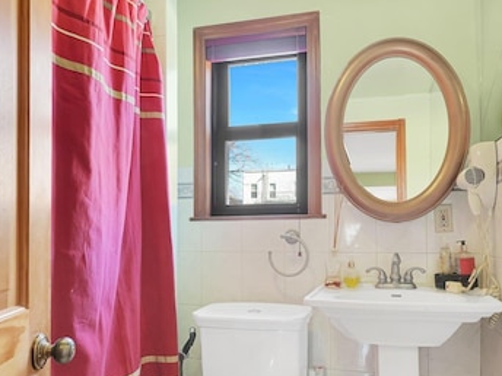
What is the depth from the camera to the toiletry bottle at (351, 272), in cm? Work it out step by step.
Edges: (351, 259), (351, 288)
Real span across the line of sight ~ 12.4 cm
Span in pixels = 288 - 259 = 29 px
Focal length ~ 360 px
Depth = focal length * real span / span in pixels = 360 * 12.4 / 29 = 153.9 cm
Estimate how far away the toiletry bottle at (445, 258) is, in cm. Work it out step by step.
Edges: (444, 244), (445, 273)
Real span across the line of sight ~ 11.7 cm
Span in pixels = sqrt((445 - 444)**2 + (273 - 244)**2) = 29 px
Depth = focal length * real span / span in pixels = 360 * 11.7 / 29 = 145.2 cm
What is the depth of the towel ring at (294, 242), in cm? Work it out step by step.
Edges: (289, 229), (289, 277)
Real span across the line of sight ~ 21.8 cm
Span in pixels = 277 - 229 = 48 px
Depth = focal length * real span / span in pixels = 360 * 21.8 / 48 = 163.5 cm
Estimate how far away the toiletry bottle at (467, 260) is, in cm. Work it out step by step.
Edges: (465, 240), (466, 276)
Real span across the line of sight ~ 13.9 cm
Span in pixels = sqrt((466 - 465)**2 + (276 - 240)**2) = 36 px
Depth = focal length * real span / span in pixels = 360 * 13.9 / 36 = 139.0 cm
